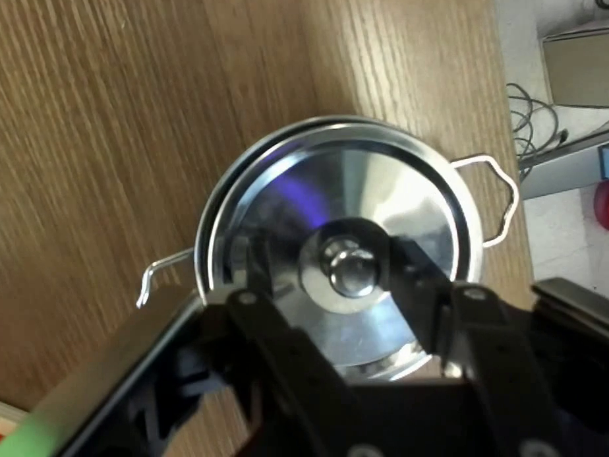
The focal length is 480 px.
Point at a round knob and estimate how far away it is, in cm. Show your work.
Position in the image: (351, 268)
Edge pixels: (337, 239), (365, 295)
Span in the image = sqrt((365 - 337)^2 + (295 - 239)^2) = 63 px
Physical span ≈ 2.1 cm
Distance = focal length * physical span / span in the image = 480 * 2.1 / 63 = 16.0 cm
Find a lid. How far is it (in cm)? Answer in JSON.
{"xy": [337, 179], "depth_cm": 16.9}
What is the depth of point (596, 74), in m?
0.849
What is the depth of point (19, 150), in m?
0.184
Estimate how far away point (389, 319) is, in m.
0.179
